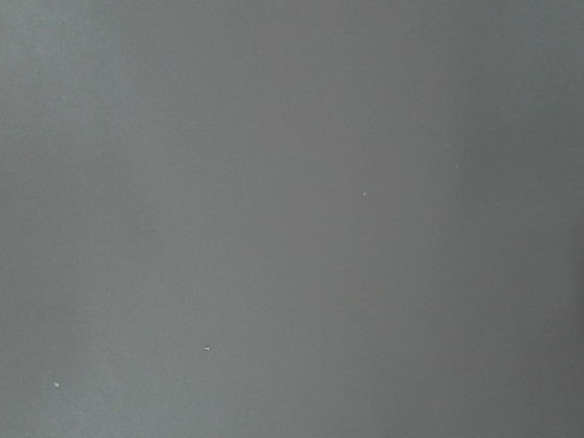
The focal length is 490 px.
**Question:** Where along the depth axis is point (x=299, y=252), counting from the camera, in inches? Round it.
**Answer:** Approximately 13 inches.

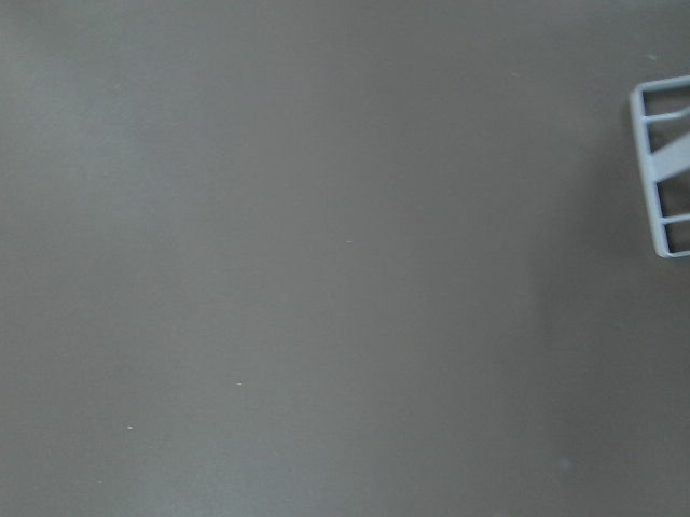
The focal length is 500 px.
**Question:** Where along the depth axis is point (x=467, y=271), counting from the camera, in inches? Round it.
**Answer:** Approximately 16 inches.

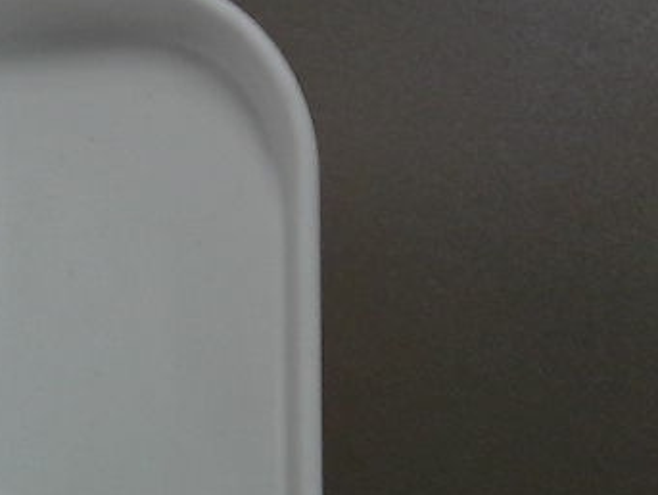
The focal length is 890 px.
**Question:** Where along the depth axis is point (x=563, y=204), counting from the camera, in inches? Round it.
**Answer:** Approximately 8 inches.

